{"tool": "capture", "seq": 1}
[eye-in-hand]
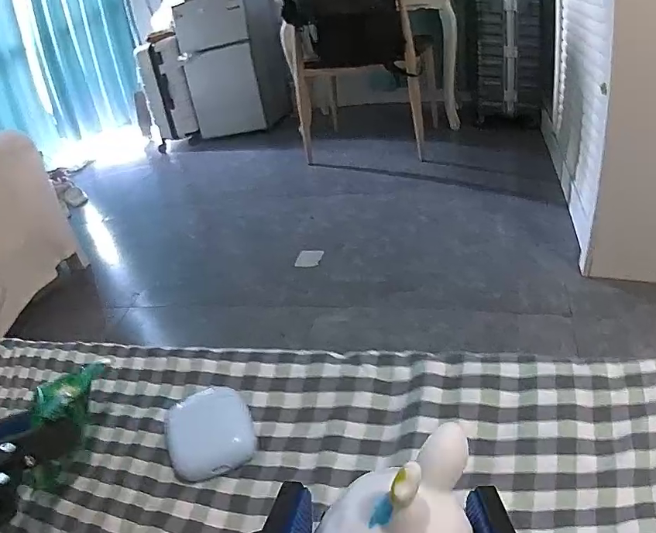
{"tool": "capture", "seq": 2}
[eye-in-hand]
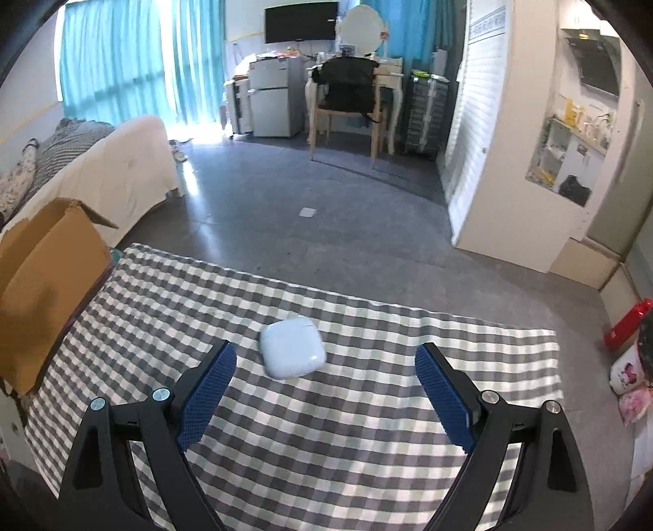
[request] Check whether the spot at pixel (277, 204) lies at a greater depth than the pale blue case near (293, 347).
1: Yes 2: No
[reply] 1
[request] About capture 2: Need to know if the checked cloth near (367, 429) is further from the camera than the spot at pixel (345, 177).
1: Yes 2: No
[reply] 2
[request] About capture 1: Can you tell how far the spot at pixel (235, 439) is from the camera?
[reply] 0.2 meters
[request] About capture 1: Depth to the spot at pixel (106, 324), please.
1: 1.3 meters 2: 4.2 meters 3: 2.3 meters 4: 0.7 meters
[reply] 1
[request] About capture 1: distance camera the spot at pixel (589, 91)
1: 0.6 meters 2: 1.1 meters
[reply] 2
